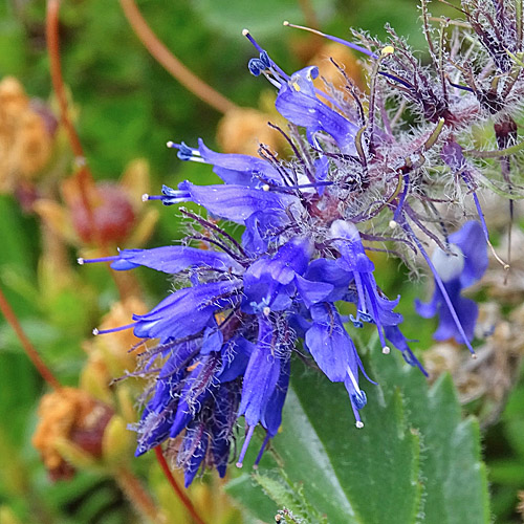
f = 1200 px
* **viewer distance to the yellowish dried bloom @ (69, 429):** 136 millimetres
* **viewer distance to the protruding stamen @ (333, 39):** 109 millimetres
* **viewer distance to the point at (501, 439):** 153 millimetres
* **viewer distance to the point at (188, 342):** 104 millimetres
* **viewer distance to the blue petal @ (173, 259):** 103 millimetres
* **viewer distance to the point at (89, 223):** 156 millimetres
